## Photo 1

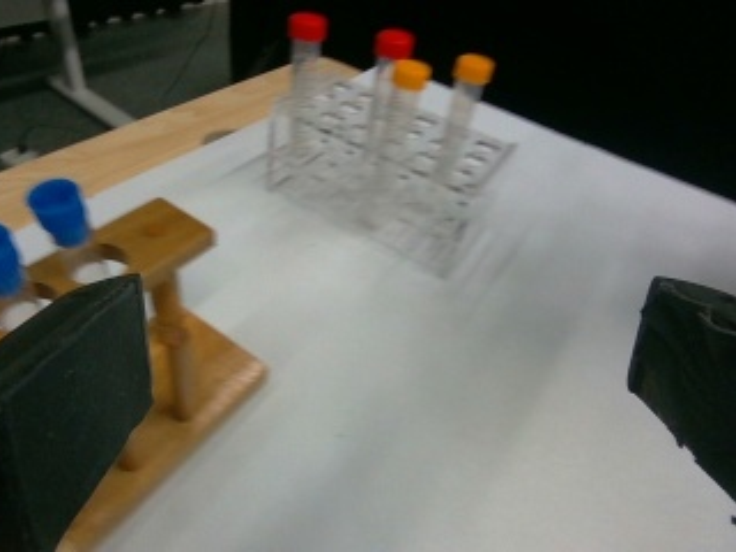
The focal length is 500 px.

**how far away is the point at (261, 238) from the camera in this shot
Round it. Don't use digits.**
thirty-four centimetres

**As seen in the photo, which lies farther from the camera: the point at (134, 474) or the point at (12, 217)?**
the point at (12, 217)

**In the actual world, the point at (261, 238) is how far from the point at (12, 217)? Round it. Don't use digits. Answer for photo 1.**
eighteen centimetres

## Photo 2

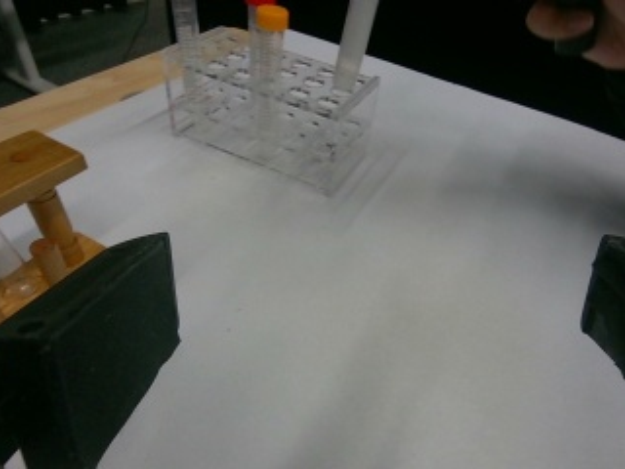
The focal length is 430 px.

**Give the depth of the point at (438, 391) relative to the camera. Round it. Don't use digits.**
twenty-three centimetres

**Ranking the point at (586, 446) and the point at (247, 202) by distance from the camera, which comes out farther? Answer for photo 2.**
the point at (247, 202)

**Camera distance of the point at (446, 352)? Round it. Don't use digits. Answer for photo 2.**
twenty-five centimetres

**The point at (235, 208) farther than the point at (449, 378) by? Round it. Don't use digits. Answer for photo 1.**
eight centimetres

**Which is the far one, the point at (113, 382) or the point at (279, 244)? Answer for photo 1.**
the point at (279, 244)

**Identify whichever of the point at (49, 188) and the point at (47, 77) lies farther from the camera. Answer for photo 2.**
the point at (47, 77)

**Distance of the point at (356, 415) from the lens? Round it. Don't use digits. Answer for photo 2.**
twenty-one centimetres

